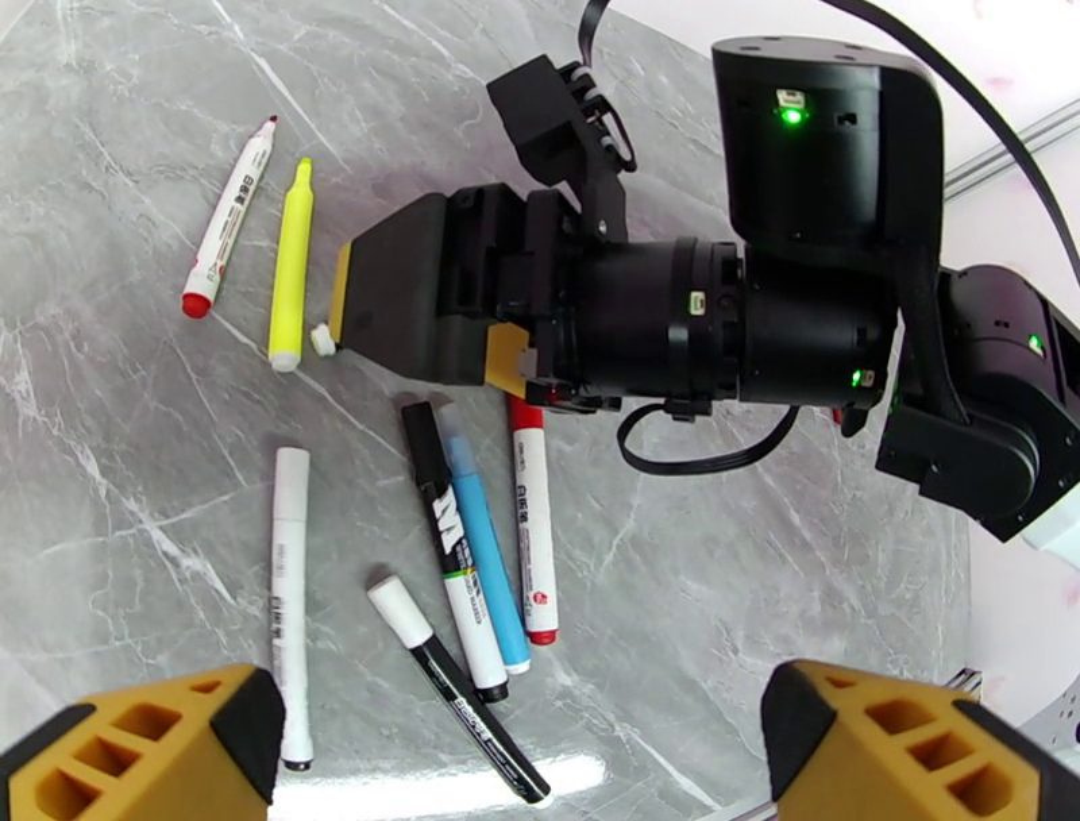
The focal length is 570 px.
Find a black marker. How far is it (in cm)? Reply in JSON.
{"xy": [417, 417], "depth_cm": 25.9}
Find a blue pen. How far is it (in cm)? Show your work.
Position in the image: (466, 482)
Opposite edges: (444, 405), (520, 672)
Size in the image = √((520 - 444)² + (672 - 405)²) = 278 px
True size ≈ 13.3 cm
Depth = focal length × true size / size in the image = 570 × 13.3 / 278 = 27.3 cm
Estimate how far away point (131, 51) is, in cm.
22.9
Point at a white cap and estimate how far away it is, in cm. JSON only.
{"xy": [392, 600], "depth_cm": 23.3}
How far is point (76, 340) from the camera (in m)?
0.199
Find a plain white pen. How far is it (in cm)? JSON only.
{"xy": [294, 463], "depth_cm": 23.3}
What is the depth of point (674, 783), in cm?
28.7
